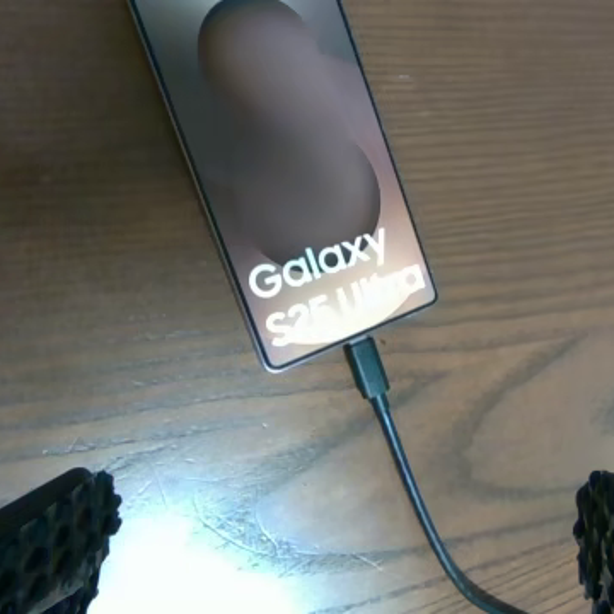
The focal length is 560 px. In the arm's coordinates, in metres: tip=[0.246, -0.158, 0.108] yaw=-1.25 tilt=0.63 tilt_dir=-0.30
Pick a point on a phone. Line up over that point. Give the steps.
Phone: pixel (253, 58)
Where the gripper would land: (217, 412)
Gap right in the image ~ 0.007 m
Gap up in the image ~ 0.130 m
Image right, in the arm's axes = (cos(yaw), sin(yaw)) = (cos(-1.25), sin(-1.25)) = (0.315, -0.949)
Image up, in the arm's axes = (-sin(yaw), cos(yaw)) = (0.949, 0.315)
Move = gap right * image right + gap up * image up = 0.007 * (0.315, -0.949) + 0.130 * (0.949, 0.315) = (0.126, 0.034) m
New position = tip + move = (0.246, -0.158) + (0.126, 0.034) = (0.372, -0.124) m
Length of the move = sqrt(0.126**2 + 0.034**2) = 0.131 m
Lined up to begin with (within 0.02 m)? 0.131 >= 0.02, so no
